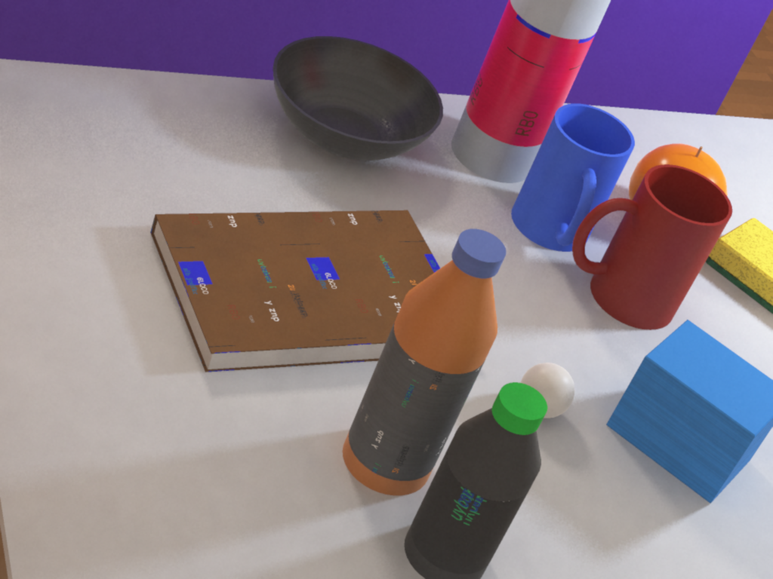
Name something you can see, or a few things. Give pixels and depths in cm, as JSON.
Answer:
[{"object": "bottle", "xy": [478, 488], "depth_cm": 92.0}]

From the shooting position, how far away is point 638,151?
143.7cm

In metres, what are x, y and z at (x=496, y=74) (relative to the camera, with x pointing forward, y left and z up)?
(1.279, -0.090, 0.178)

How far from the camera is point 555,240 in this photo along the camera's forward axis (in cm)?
127.4

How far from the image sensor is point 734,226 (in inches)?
54.77

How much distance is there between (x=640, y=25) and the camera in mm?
1664

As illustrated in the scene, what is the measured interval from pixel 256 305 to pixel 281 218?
10.6 cm

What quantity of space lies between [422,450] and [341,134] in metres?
0.331

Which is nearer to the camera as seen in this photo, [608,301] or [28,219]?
[28,219]

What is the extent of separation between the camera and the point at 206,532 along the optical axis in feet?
3.127

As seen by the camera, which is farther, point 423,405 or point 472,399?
point 472,399

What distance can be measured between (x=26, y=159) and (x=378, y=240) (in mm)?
272

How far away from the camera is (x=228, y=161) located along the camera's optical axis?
1238 millimetres

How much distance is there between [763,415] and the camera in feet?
3.551

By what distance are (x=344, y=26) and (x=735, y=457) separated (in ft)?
2.198

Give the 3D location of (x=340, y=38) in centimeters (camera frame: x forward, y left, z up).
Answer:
(133.6, 4.0, 21.6)

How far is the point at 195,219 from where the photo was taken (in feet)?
3.750

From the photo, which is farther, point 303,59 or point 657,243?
point 303,59
